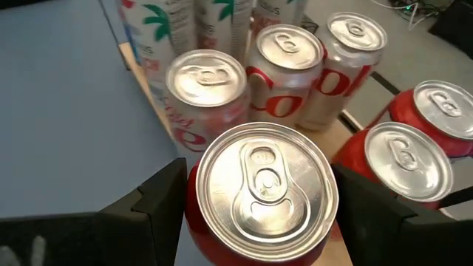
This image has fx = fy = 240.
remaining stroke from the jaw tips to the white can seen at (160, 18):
4.3in
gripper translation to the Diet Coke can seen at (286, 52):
1.0in to the right, 2.0in up, 4.1in forward
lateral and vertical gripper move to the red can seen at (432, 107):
5.0in to the right, 0.6in up
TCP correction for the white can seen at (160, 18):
2.9in to the left, 2.9in up
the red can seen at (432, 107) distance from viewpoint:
6.6in
